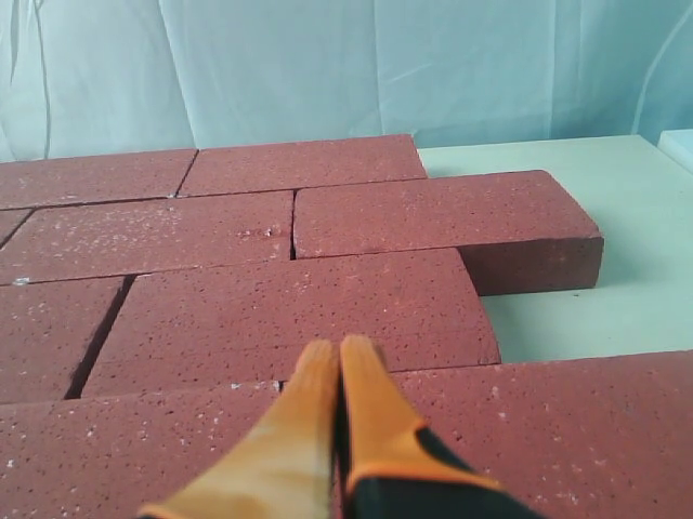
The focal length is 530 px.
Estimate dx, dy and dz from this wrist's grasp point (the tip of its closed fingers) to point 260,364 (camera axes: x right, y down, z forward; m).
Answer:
(-0.048, 0.042, 0.186)

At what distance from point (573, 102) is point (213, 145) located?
0.49m

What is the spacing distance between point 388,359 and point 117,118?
56.7 cm

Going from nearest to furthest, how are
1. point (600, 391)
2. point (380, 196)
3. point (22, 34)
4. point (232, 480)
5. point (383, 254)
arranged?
point (232, 480)
point (600, 391)
point (383, 254)
point (380, 196)
point (22, 34)

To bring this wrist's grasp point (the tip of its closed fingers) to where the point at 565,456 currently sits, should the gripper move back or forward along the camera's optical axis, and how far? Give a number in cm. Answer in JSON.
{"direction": "forward", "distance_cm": 12.4}

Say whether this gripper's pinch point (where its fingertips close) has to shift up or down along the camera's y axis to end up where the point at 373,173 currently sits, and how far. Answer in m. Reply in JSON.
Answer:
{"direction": "up", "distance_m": 0.093}

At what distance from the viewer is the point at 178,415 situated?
27.8cm

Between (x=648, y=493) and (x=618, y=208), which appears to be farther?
(x=618, y=208)

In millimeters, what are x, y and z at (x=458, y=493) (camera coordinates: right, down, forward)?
(13, 31, 64)

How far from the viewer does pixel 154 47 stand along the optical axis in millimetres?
661

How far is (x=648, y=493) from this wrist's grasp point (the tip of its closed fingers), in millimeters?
184

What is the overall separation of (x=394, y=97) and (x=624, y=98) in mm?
306

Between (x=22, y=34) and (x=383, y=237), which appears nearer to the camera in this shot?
(x=383, y=237)

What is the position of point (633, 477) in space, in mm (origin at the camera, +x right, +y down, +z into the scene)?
(125, 105, 234)

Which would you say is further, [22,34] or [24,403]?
[22,34]

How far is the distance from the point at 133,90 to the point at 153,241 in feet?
1.13

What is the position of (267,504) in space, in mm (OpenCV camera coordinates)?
(-9, 30, 60)

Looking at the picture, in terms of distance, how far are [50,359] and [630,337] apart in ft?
1.25

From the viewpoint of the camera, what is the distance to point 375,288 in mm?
360

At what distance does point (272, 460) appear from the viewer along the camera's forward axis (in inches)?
2.80

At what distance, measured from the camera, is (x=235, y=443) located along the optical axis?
0.856 feet

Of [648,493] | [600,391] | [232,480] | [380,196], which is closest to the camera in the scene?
[232,480]

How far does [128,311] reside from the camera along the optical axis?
35.5cm

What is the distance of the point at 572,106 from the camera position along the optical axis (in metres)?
0.72

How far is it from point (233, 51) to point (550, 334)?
50.1cm

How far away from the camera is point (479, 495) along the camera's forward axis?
6.4 cm

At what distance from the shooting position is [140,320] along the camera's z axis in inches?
13.65
